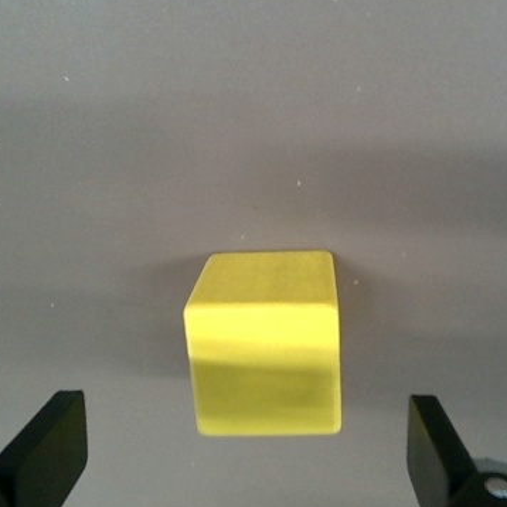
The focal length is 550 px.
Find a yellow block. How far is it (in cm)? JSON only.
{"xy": [264, 340], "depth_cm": 17.3}
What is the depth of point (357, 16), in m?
0.192
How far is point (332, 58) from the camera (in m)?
0.196
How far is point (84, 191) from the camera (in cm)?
21.4
